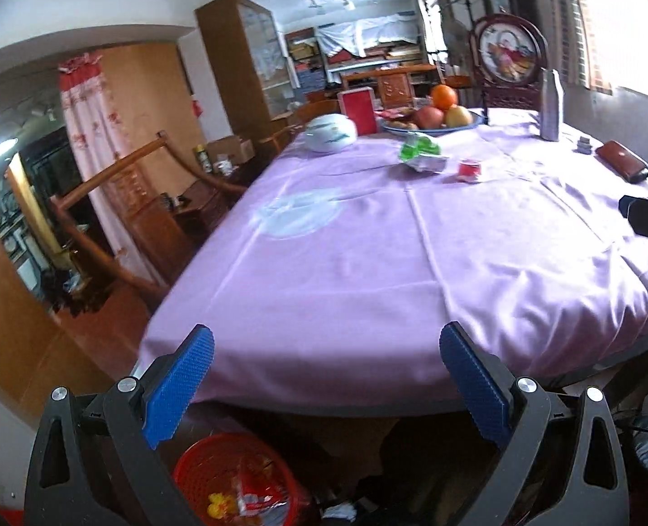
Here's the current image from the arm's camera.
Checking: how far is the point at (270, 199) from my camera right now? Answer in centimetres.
48.5cm
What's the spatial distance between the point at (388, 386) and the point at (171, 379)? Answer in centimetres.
16.6cm
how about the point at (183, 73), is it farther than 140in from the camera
no
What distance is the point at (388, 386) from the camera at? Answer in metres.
0.196m
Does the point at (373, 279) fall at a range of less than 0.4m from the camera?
yes
